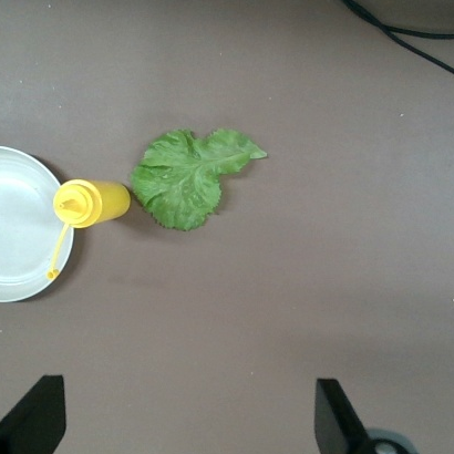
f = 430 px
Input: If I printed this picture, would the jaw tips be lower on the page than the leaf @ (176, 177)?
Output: Yes.
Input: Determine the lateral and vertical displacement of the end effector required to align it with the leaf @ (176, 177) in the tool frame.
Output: Left 43 mm and up 84 mm.
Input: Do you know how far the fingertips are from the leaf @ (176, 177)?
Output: Approximately 398 mm.
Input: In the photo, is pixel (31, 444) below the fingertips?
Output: Yes.
